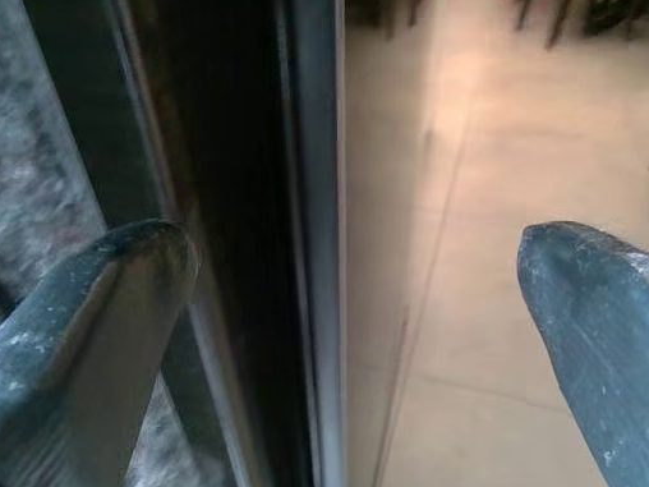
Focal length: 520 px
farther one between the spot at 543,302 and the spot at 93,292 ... spot at 543,302
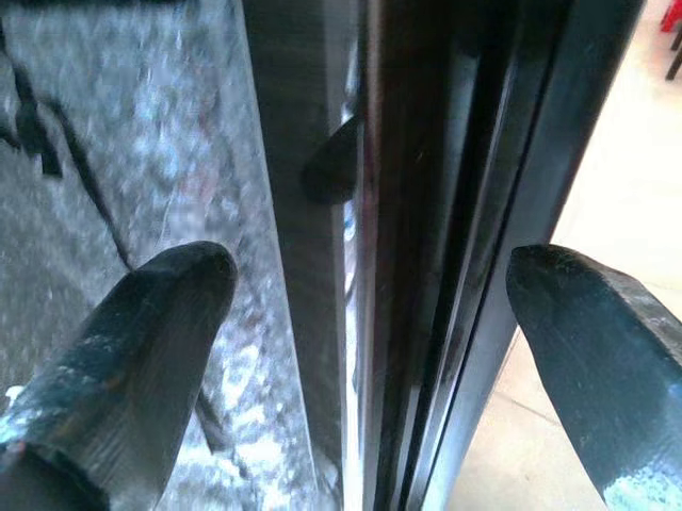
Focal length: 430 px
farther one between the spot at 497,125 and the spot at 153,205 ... spot at 153,205
